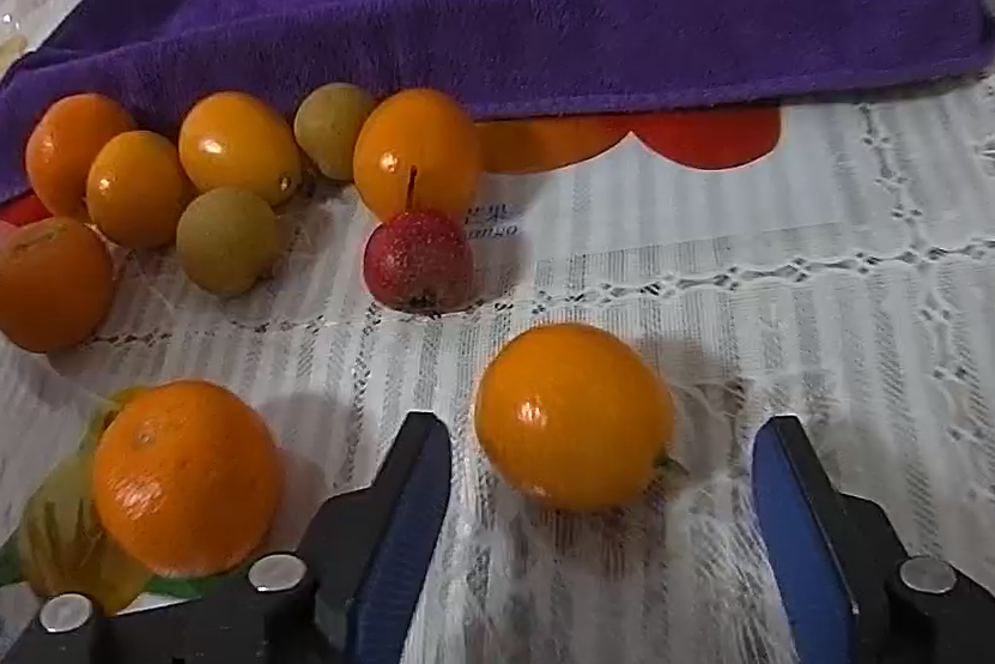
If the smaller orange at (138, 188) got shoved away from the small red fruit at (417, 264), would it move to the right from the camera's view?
No.
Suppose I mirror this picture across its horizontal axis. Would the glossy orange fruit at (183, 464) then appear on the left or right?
Left.
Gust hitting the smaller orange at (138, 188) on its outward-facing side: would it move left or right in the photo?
Right.
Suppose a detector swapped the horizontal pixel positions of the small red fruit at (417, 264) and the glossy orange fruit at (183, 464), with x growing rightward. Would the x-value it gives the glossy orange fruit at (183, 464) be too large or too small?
Too large.
